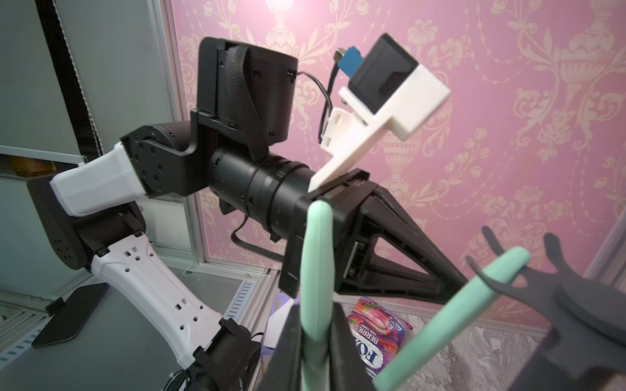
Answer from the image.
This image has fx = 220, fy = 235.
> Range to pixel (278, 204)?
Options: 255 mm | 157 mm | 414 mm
157 mm
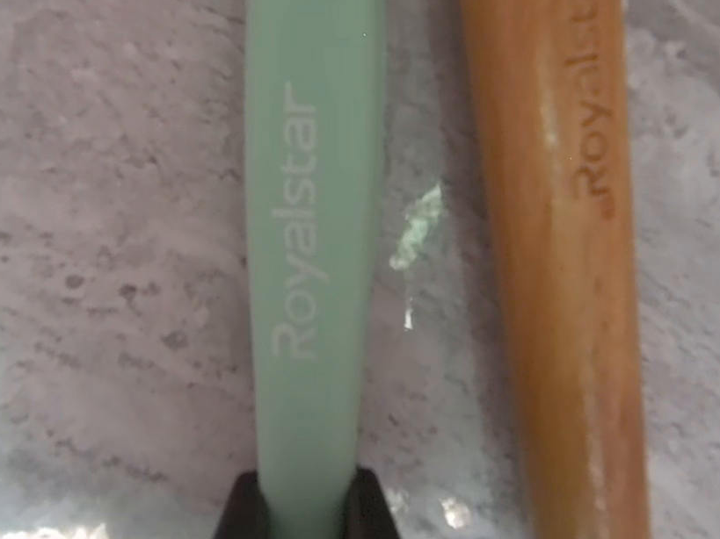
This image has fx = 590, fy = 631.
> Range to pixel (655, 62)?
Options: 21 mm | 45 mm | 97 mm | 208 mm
97 mm
